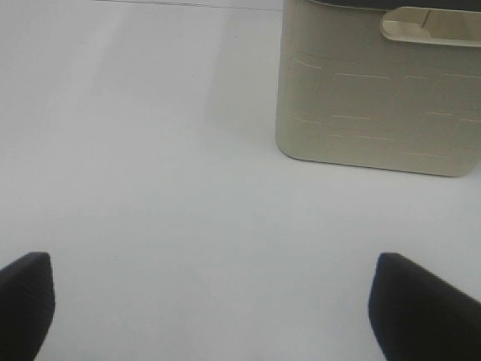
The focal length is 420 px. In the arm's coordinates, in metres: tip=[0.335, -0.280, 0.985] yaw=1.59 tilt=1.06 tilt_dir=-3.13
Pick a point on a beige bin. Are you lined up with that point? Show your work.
Beige bin: at (372, 88)
Where the gripper would land if it went straight down: below the image
Gap right in the image ≈ 0.148 m
Gap up in the image ≈ 0.241 m
Image right, in the arm's axes = (cos(yaw), sin(yaw)) = (cos(1.59), sin(1.59)) = (-0.019, 1.000)
Image up, in the arm's axes = (-sin(yaw), cos(yaw)) = (-1.000, -0.019)
Move = gap right × image right + gap up × image up = 0.148 × (-0.019, 1.000) + 0.241 × (-1.000, -0.019) = (-0.244, 0.143) m
New position = tip + move = (0.335, -0.280) + (-0.244, 0.143) = (0.091, -0.137) m
Length of the move = √((-0.244)² + 0.143²) = 0.283 m
Lined up (within 0.02 m)? 0.283 ≥ 0.02, so no
